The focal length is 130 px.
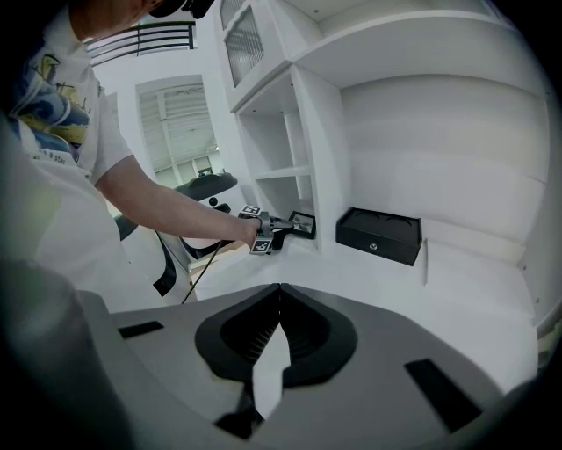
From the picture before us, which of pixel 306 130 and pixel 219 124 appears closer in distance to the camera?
pixel 306 130

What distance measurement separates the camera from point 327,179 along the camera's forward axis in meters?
0.321

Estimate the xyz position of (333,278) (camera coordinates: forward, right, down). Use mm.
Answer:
(311, 128, 140)

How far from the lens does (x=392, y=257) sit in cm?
29.7

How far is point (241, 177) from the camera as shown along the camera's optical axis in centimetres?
107.8

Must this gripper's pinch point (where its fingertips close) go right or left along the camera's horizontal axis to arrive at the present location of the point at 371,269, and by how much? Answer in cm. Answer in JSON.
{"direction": "right", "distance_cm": 23.7}

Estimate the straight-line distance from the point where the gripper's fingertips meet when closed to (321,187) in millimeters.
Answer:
270

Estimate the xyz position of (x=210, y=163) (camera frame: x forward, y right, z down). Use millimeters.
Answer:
(4283, -2633, -2151)

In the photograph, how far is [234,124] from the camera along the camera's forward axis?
0.834m

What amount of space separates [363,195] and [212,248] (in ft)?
2.788

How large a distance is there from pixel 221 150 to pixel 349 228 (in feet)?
4.685

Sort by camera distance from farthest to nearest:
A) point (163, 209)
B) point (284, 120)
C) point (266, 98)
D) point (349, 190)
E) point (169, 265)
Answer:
point (169, 265) → point (284, 120) → point (349, 190) → point (266, 98) → point (163, 209)

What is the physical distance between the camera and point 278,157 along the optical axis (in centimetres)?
52.2

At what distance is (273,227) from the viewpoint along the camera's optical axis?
0.422 meters

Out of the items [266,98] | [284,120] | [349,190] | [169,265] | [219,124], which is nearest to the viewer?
[266,98]

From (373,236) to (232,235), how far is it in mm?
375

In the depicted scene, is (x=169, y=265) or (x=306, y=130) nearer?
(x=306, y=130)

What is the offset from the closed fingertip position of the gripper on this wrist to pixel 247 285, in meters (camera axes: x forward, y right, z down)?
(0.237, -0.091, 0.120)

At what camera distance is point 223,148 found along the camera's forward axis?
1.168 metres

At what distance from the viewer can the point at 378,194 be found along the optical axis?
0.388 metres

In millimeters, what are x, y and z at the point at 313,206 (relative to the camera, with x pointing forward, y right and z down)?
(639, 149, -78)

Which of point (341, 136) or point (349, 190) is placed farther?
point (349, 190)

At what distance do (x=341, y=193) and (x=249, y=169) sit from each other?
0.329 m

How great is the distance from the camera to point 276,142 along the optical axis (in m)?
0.498

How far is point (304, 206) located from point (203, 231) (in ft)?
1.662

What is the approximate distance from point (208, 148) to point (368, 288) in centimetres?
511.2

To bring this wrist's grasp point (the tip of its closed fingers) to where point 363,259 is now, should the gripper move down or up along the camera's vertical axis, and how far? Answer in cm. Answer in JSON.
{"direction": "down", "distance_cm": 5.0}
